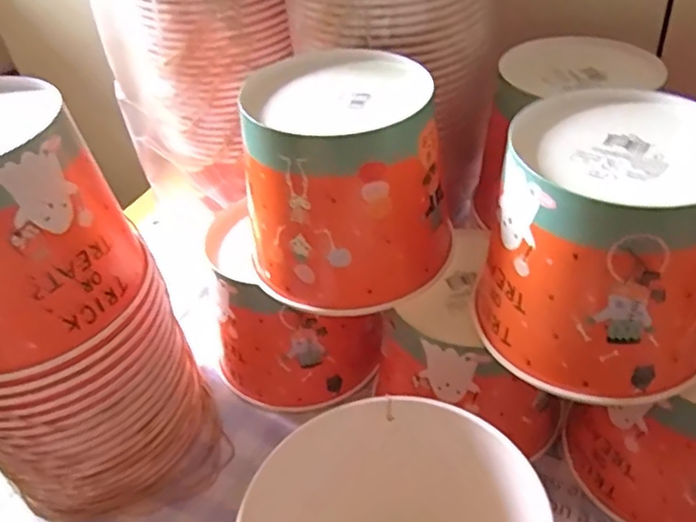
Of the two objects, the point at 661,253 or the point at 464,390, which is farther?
the point at 464,390

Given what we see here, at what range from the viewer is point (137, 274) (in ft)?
1.510

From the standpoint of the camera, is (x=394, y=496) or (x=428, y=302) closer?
(x=394, y=496)

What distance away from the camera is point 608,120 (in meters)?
0.386

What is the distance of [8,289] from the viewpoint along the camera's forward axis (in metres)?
0.387

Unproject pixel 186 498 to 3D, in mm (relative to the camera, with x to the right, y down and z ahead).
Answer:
(-128, 189, 518)

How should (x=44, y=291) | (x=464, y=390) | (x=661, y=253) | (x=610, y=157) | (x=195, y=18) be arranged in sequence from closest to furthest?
(x=661, y=253)
(x=610, y=157)
(x=44, y=291)
(x=464, y=390)
(x=195, y=18)

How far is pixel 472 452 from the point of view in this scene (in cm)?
38.5

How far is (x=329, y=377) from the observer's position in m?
0.560

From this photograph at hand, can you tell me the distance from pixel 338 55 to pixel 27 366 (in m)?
0.306

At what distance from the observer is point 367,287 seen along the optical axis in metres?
0.449

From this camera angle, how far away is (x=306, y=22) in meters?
0.508

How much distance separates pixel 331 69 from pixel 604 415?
323 millimetres

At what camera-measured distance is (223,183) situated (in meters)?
0.675

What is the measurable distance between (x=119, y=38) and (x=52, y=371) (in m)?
0.339

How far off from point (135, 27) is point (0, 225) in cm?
32.9

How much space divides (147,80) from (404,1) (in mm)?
308

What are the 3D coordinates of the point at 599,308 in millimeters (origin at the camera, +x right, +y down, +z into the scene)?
(139, 26, 346)

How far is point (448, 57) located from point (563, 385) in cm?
28.9

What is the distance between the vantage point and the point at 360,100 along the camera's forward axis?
441 millimetres

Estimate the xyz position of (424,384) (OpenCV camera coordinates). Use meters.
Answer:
(0.057, 0.090, 0.466)

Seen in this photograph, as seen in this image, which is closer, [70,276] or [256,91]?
[70,276]

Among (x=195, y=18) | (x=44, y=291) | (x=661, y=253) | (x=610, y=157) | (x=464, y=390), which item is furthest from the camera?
(x=195, y=18)
